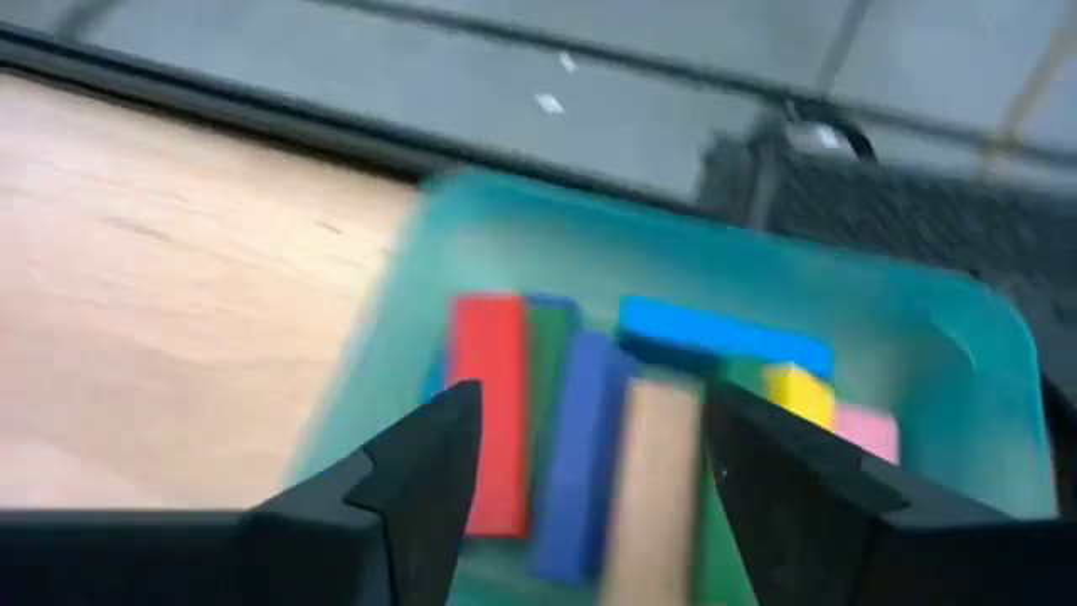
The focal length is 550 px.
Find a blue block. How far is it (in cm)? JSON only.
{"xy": [679, 337], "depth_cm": 19.5}
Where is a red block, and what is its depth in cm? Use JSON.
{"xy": [488, 334], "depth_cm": 17.8}
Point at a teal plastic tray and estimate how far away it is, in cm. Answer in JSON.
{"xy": [929, 339], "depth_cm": 17.8}
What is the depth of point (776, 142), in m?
0.219
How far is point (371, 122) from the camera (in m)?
0.255
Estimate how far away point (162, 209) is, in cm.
25.6
